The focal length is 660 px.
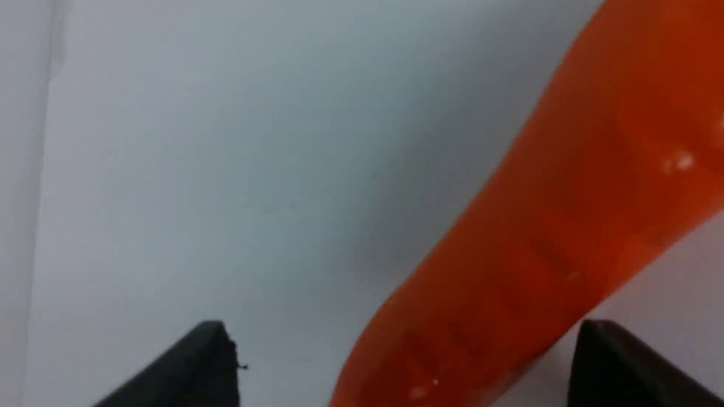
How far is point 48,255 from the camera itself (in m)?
0.22

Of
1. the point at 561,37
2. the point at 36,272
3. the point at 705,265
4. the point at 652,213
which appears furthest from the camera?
the point at 36,272

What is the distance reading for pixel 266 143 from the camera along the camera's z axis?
0.18 m

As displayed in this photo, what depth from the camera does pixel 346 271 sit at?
15.6cm

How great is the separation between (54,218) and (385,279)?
0.430 ft

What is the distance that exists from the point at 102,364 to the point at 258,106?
0.09 meters

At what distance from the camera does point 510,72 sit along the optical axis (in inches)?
5.66

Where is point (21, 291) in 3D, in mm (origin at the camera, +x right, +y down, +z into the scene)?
(-112, 29, 225)

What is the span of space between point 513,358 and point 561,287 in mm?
15

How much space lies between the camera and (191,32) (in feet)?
0.68

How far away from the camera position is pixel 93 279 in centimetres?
20.6

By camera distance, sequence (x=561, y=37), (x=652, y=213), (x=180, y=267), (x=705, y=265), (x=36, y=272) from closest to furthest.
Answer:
(x=652, y=213) → (x=705, y=265) → (x=561, y=37) → (x=180, y=267) → (x=36, y=272)

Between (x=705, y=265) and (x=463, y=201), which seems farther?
(x=463, y=201)

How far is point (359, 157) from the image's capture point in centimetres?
16.1

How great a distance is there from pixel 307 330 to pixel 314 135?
0.05 metres

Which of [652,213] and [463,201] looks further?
[463,201]

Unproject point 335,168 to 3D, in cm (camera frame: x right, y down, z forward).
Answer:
(-0.7, -0.9, 16.5)

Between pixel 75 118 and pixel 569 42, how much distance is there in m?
0.17

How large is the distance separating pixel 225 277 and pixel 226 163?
32 millimetres

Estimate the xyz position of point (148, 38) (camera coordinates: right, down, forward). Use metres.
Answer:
(-0.068, -0.053, 0.218)

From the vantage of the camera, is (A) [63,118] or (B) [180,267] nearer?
(B) [180,267]

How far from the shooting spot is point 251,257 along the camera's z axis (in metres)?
0.17

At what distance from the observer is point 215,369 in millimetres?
107
